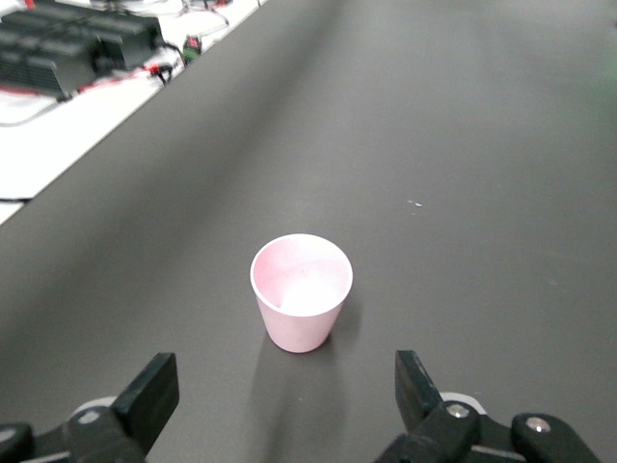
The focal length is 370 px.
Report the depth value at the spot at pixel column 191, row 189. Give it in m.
0.454 m
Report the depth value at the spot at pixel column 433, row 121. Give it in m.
0.596 m
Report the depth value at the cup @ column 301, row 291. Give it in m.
0.340 m
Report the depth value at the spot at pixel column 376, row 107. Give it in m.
0.614 m
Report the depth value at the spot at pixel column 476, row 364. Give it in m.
0.322 m
